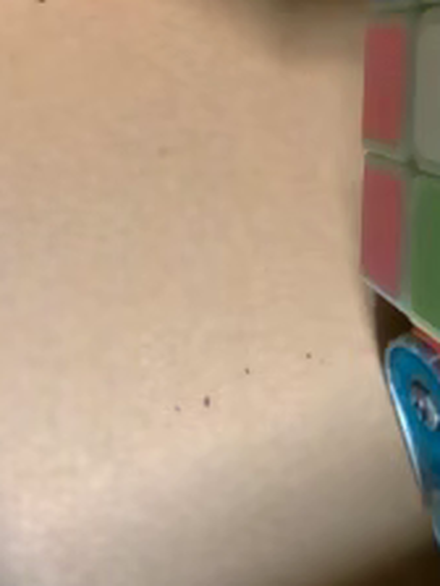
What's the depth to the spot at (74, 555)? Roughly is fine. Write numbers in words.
seven inches
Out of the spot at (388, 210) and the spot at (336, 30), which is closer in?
the spot at (388, 210)
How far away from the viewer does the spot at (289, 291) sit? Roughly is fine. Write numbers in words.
seven inches
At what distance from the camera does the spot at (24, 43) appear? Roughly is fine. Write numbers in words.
six inches
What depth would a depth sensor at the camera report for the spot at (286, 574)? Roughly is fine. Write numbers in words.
eight inches
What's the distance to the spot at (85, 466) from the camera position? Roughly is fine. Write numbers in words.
seven inches
